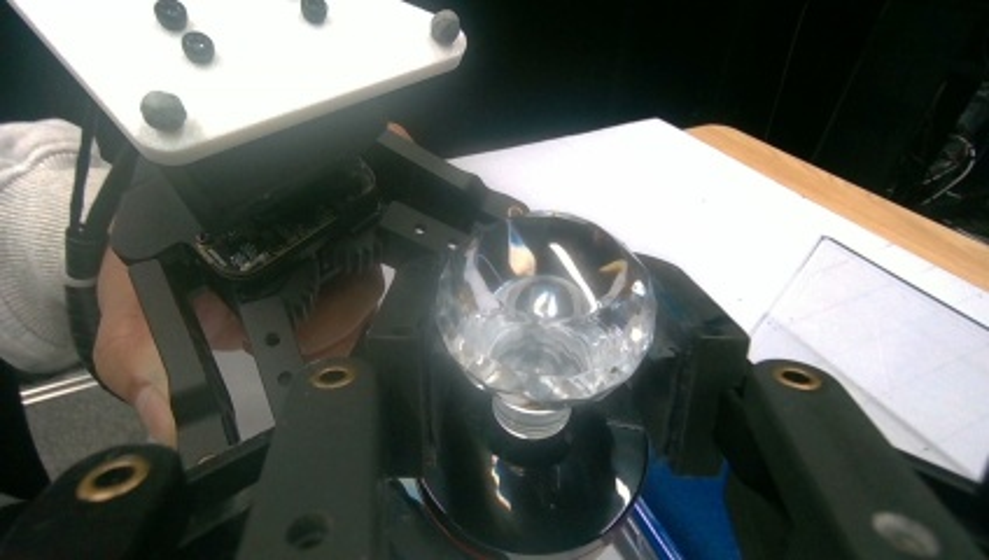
Input: Am I right that the faceted crystal knob is wider than 2 centimeters? True or false?
Output: true
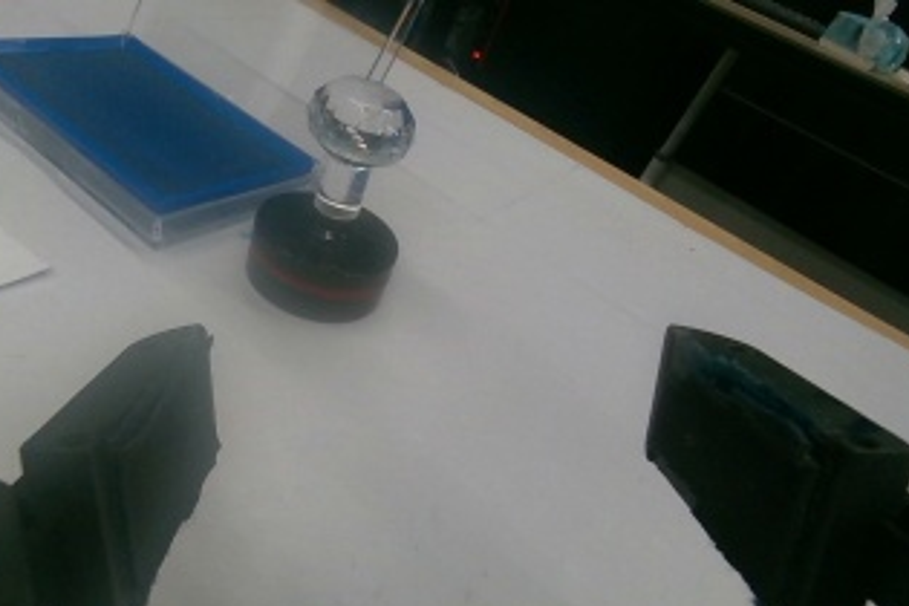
Input: Am I right that the faceted crystal ball at pixel (359, 119) is wider than 7.8 centimeters? True or false?
Output: false
